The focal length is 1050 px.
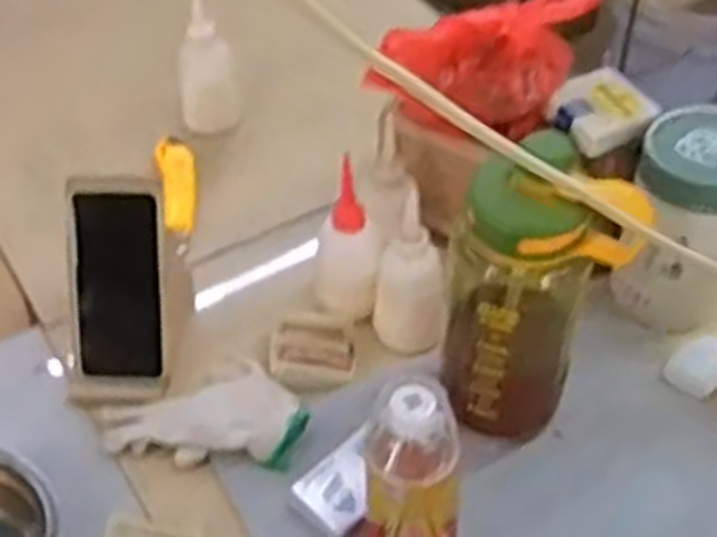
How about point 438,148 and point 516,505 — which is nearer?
point 516,505

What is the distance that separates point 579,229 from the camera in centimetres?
73.6

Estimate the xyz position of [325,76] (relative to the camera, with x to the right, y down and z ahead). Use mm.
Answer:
(-42, -226, 1289)

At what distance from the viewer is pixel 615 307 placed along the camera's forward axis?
40.82 inches

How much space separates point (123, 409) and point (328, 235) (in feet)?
0.78

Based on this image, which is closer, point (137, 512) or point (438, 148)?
point (137, 512)

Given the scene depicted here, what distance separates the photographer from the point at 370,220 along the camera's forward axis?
96.7cm

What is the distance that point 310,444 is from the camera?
2.917 ft

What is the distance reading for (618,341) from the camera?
0.98m

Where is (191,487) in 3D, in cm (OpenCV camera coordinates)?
(-13.8, 18.1, 85.1)

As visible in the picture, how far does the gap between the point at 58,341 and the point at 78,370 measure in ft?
0.19

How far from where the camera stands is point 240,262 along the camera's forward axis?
105.6 centimetres

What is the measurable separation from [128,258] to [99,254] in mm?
25

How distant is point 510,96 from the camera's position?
928mm

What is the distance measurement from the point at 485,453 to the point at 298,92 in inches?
21.98

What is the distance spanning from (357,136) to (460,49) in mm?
409

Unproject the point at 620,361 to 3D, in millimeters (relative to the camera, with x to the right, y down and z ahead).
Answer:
(229, 83, 935)

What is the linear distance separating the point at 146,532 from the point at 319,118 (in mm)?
619

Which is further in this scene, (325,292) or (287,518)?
(325,292)

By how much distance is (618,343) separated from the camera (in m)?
0.97

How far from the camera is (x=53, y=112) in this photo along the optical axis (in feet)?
3.95
